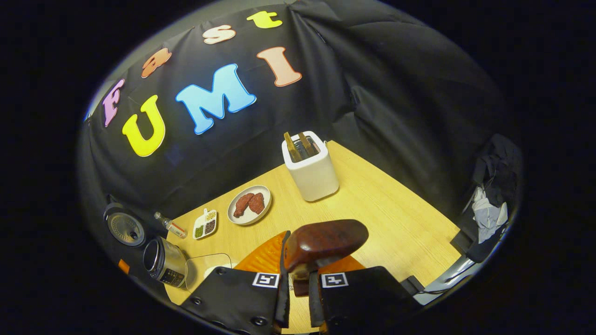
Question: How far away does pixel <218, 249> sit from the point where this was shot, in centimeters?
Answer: 41.3 centimeters

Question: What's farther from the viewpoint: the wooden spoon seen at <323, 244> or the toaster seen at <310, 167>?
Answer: The toaster

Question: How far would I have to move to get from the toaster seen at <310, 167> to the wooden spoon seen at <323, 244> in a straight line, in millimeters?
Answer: 311 millimeters

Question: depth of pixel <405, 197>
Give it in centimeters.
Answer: 32.8 centimeters

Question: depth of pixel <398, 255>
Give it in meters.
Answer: 0.217 meters

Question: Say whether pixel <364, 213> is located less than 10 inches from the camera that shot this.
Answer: No

